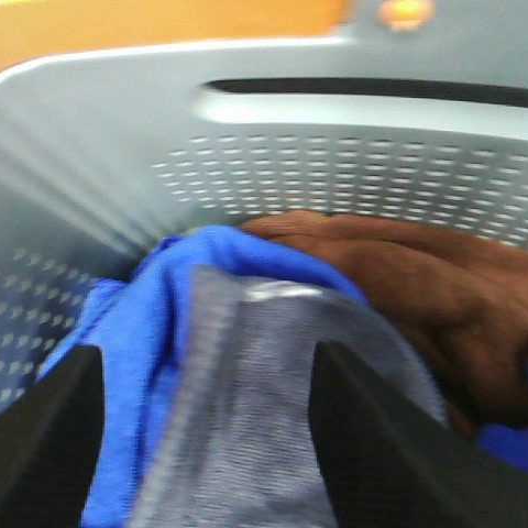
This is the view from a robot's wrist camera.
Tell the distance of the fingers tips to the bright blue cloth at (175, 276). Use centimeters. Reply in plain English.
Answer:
The bright blue cloth at (175, 276) is 8.6 cm away.
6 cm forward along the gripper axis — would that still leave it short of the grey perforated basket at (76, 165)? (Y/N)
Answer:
Y
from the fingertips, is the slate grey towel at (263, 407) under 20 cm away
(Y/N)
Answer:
Y
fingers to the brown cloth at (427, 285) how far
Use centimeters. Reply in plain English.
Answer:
The fingertips are 13.2 cm from the brown cloth at (427, 285).
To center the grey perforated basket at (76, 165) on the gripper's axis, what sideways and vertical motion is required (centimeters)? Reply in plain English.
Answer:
You'd go 4.2 cm left and 3.1 cm up.
